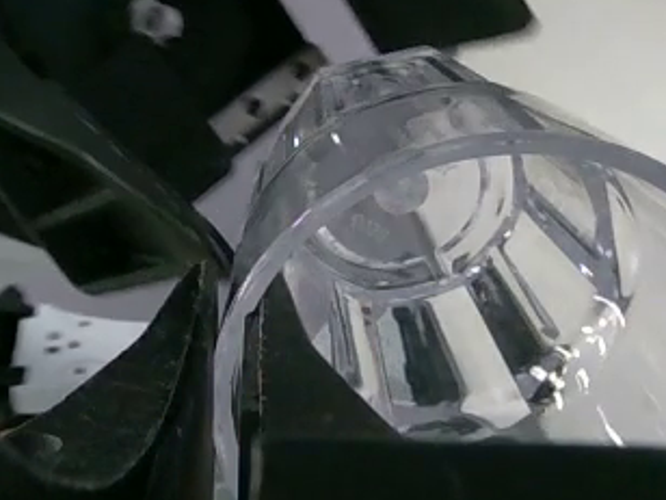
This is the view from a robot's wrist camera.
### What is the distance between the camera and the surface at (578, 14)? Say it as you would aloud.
Sixty-four centimetres

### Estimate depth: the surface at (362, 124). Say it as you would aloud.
Fifteen centimetres

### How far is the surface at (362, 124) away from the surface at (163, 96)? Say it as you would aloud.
Eleven centimetres

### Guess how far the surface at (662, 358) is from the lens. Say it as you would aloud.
Seventeen centimetres

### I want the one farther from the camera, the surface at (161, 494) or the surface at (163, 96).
The surface at (163, 96)

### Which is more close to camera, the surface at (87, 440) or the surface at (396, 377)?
The surface at (87, 440)

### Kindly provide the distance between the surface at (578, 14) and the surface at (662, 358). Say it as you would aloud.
Fifty-two centimetres

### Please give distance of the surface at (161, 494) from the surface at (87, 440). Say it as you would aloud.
Two centimetres

